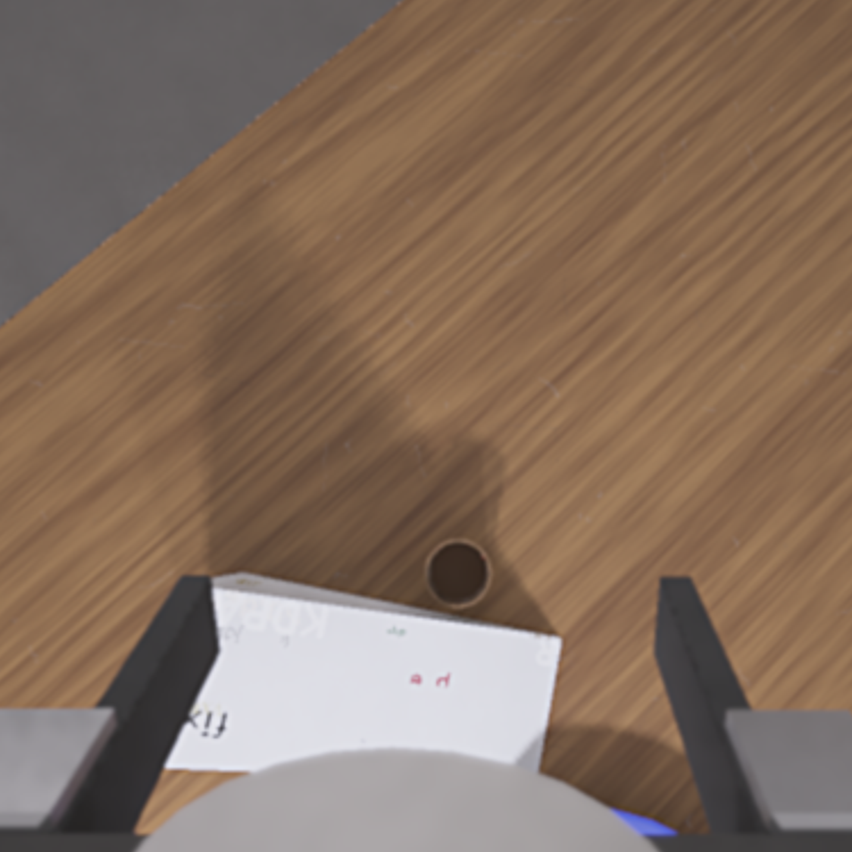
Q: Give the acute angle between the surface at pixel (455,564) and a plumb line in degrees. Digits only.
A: 90
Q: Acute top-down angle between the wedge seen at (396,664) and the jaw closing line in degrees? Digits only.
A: 11
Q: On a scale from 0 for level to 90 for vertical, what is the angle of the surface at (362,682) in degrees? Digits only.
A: 29
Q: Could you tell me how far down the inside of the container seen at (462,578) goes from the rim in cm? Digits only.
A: 2.8
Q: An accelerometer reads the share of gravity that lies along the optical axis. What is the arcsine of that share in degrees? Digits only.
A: 82
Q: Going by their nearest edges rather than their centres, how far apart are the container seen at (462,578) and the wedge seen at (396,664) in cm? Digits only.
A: 0.7
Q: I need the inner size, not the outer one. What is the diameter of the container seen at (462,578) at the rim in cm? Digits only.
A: 3.2
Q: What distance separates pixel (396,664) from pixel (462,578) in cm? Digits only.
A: 6.7
